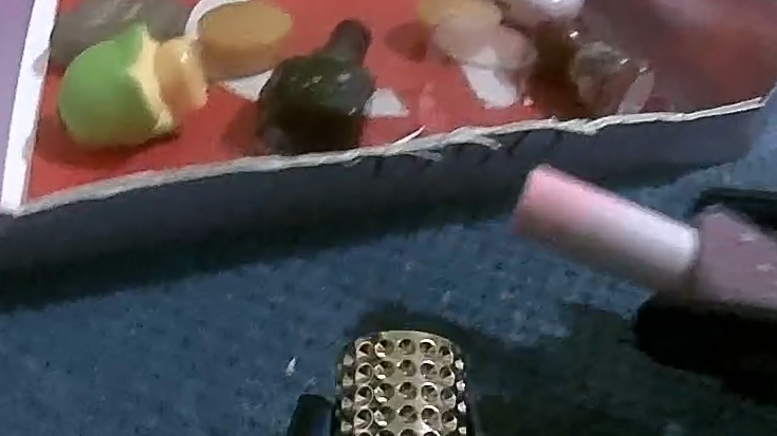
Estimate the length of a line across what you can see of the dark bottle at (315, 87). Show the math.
Actual span ≈ 3.7 cm
Opposite edges: (260, 92), (373, 83)
Apparent span = √((373 - 260)² + (92 - 83)²) = 113 px
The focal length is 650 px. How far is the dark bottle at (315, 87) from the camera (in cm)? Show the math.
Depth = focal length × actual span / apparent span = 650 × 3.7 / 113 = 21.3 cm
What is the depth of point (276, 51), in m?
0.24
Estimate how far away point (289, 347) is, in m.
0.16
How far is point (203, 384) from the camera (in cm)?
15.3
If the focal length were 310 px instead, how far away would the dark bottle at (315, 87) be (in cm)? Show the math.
Depth = focal length × actual span / apparent span = 310 × 3.7 / 113 = 10.2 cm
